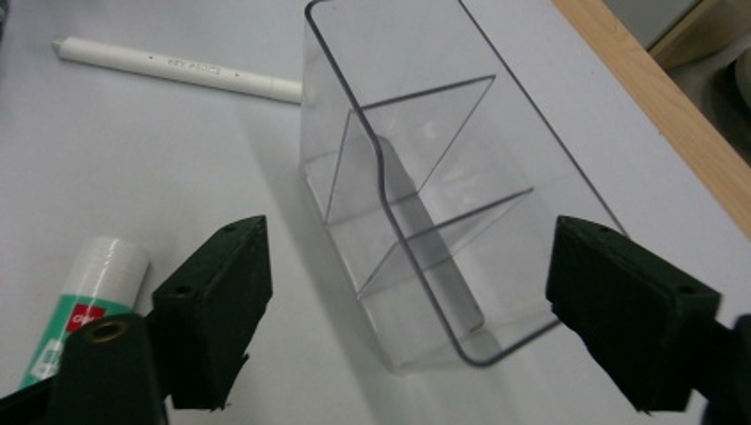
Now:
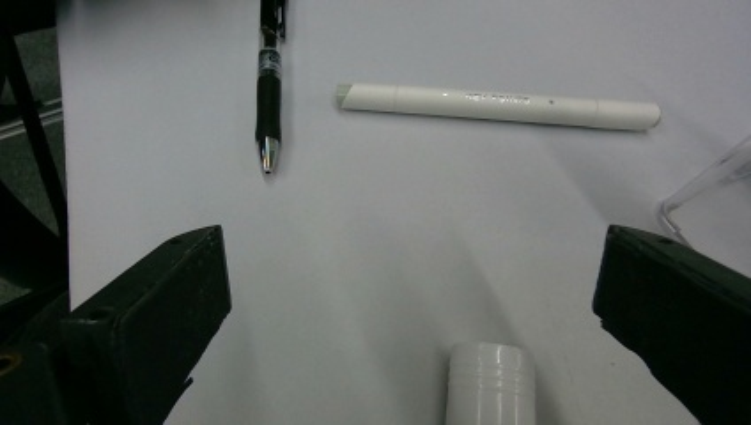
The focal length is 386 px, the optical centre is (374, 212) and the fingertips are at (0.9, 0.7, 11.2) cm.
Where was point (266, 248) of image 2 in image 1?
out of view
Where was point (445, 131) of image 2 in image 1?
[154, 89]
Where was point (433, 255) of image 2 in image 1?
[112, 183]
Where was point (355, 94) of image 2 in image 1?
[70, 46]
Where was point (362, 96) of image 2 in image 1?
[77, 49]
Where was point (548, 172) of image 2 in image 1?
[229, 129]
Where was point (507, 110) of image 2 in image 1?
[202, 77]
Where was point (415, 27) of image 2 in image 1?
out of view
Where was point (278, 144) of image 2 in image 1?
out of view
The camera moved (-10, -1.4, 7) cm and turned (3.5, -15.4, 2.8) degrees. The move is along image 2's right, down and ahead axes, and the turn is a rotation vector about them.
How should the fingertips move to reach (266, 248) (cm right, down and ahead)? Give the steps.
In image 1: out of view, so can't triangulate
Depth ≈ 15.9 cm
Right of the camera = (x − centre x) × depth / focal length = (266 − 374) × 15.9 / 386 = -4.4 cm
Down from the camera = (y − centre y) × depth / focal length = (248 − 212) × 15.9 / 386 = 1.5 cm
From the fingertips = (right, down, depth) − fingertips = (-4.4, 1.5, 15.9) − (0.9, 0.7, 11.2) = (-5.3, 0.8, 4.7) cm
Between the fingers? no
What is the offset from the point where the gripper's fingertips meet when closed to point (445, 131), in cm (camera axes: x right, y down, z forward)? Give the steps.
In image 1: (154, 89)
Lens distortion: small
Without the rotation = (154, 89) rotated by (-3.5, 15.4, -2.8) degrees = (274, 133)
Disparity in x = 274 − 445 = -171 px
Pixels from centre = 274 − 374 = -100 px
Depth = (focal length × move right − pixels from centre × move ahead) / disparity = (386 × (-10) − (-100) × 7) / (-171) = (-3860 − (-700)) / (-171) = -3160 / (-171) = 18.5 cm
Right of the camera = (x − centre x) × depth / focal length = (445 − 374) × 18.5 / 386 = 3.4 cm
Down from the camera = (y − centre y) × depth / focal length = (131 − 212) × 18.5 / 386 = -3.9 cm
From the fingertips = (right, down, depth) − fingertips = (3.4, -3.9, 18.5) − (0.9, 0.7, 11.2) = (2.5, -4.6, 7.3) cm
Between the fingers? no
